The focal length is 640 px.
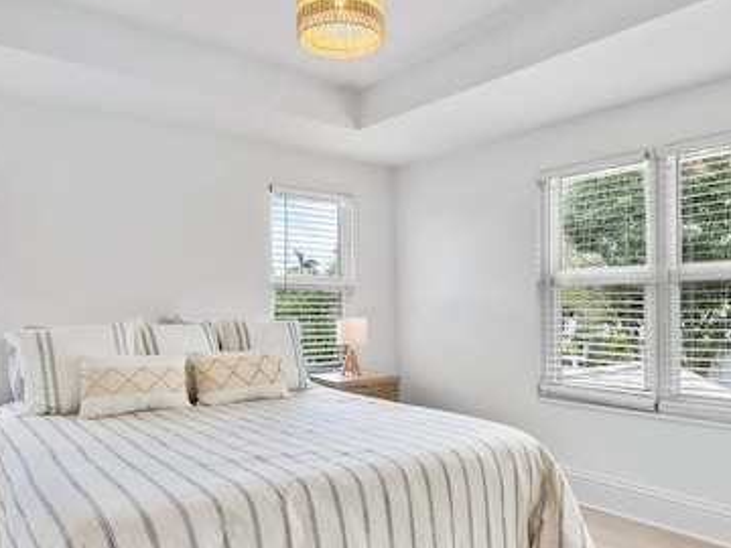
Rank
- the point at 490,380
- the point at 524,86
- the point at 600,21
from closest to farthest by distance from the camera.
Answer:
the point at 600,21 → the point at 524,86 → the point at 490,380

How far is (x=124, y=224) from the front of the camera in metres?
3.86

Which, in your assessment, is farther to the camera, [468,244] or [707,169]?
[468,244]

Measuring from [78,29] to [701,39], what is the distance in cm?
274

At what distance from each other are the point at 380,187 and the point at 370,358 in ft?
4.38

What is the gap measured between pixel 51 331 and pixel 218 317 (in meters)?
1.13

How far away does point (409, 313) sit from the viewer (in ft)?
16.1

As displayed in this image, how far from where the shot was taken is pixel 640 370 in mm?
3361

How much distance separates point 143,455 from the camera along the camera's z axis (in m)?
2.08

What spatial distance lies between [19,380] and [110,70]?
5.09 feet

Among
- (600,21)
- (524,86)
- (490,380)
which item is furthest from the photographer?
(490,380)

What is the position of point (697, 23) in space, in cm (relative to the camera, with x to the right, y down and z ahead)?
(132, -99, 254)

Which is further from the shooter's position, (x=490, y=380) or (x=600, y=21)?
(x=490, y=380)

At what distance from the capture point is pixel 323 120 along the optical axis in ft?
12.9

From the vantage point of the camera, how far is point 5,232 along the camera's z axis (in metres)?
3.51

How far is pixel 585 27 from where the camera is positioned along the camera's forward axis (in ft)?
9.06

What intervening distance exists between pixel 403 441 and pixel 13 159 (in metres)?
2.68

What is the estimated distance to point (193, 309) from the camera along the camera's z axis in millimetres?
4063

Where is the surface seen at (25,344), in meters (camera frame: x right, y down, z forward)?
(-1.59, 0.34, 3.09)

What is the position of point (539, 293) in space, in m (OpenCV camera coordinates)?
(1.10, 0.13, 3.93)

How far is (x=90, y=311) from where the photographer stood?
3.71 m

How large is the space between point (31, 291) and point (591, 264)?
313 cm
